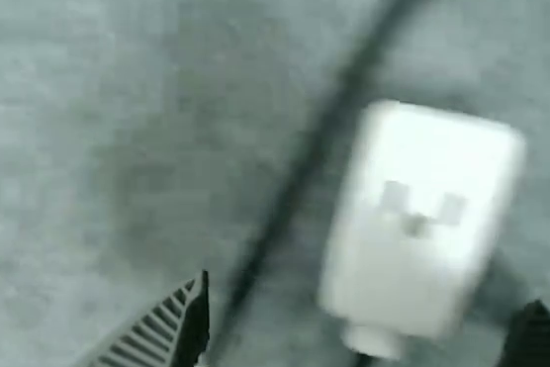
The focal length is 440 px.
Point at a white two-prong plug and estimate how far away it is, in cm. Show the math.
Position in the image: (427, 192)
Edge pixels: (380, 357), (450, 112)
Size in pixels = √((450 − 380)² + (357 − 112)²) = 255 px
Physical size ≈ 6.2 cm
Depth = focal length × physical size ÷ size in pixels = 440 × 6.2 ÷ 255 = 10.7 cm
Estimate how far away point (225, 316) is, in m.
0.131
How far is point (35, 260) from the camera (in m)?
0.143
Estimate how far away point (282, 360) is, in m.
0.129
